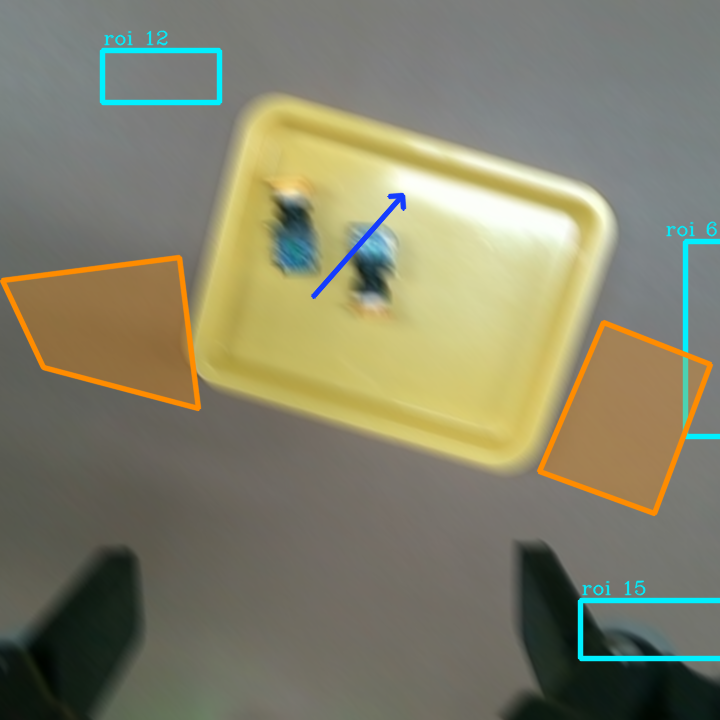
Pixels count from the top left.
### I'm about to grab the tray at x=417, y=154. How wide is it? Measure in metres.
0.331

